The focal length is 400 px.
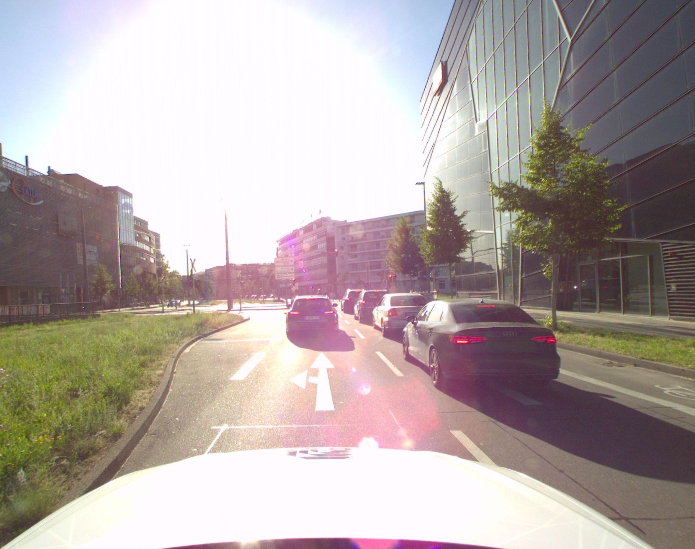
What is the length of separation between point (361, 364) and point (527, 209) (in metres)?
7.19

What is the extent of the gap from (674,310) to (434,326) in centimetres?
1203

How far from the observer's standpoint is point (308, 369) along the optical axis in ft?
25.5

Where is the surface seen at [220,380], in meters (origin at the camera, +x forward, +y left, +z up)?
(6.78, 2.27, -1.85)

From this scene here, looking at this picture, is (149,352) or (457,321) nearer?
(457,321)

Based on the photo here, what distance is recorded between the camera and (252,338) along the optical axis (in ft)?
43.7

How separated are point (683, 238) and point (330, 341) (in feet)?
38.8

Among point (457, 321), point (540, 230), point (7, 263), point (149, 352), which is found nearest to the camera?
point (457, 321)

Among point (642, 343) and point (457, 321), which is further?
point (642, 343)

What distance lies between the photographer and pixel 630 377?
7108 mm

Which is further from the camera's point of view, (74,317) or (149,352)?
(74,317)

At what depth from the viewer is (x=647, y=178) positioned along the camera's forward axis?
50.4ft

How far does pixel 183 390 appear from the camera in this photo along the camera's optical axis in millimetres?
6095

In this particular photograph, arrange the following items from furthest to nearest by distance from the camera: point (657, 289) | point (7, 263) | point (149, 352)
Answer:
point (7, 263), point (657, 289), point (149, 352)

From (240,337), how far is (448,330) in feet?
30.5

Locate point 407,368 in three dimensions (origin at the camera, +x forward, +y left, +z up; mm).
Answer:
(7779, -1106, -1804)

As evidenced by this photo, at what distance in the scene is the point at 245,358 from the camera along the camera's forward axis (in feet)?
29.4

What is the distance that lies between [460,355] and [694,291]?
12172mm

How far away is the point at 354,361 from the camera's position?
857 centimetres

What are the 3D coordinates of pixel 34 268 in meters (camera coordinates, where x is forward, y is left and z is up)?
(60.33, 50.80, 0.94)

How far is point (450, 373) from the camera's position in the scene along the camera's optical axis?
596 centimetres

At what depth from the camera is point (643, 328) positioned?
1226cm

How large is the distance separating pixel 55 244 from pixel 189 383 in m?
76.7
